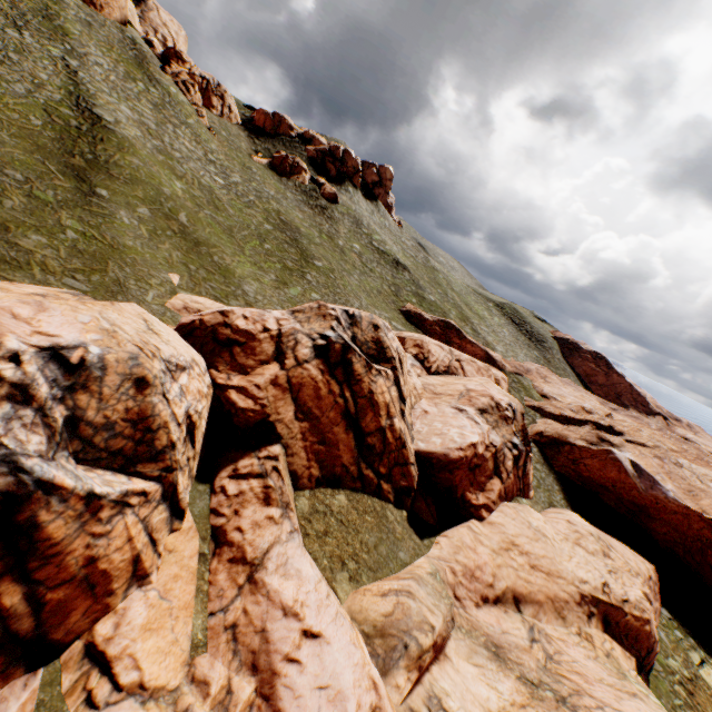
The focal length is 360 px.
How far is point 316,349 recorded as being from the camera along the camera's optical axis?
2106cm

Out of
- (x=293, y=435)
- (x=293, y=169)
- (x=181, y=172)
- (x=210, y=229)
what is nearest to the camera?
(x=293, y=435)

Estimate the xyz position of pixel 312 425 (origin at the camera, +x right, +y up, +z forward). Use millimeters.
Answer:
(-2467, -3903, 19984)

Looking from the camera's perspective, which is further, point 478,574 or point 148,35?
point 148,35

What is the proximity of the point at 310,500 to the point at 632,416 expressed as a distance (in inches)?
2621

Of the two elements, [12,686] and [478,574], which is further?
[478,574]

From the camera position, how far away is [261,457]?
17672 mm

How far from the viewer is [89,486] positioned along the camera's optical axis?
412 inches

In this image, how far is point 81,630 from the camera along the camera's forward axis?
35.3 ft

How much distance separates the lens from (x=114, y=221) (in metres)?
24.9

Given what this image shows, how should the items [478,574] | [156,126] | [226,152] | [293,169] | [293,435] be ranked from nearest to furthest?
1. [293,435]
2. [478,574]
3. [156,126]
4. [226,152]
5. [293,169]

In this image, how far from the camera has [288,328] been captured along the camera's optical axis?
21.1m

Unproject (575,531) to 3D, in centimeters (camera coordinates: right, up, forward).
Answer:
(1697, -1354, 2750)

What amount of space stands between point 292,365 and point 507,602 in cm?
1818

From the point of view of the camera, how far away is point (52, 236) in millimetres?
20875

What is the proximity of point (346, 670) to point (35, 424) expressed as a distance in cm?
1279

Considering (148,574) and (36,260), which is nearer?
(148,574)

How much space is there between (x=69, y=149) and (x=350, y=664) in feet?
121

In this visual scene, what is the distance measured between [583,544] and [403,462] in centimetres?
1597

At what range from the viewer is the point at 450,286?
2746 inches

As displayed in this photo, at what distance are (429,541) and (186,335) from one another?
61.0 ft

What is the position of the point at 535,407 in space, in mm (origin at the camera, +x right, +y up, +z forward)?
(23894, -6880, 47344)

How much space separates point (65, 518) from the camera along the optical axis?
9.73 meters
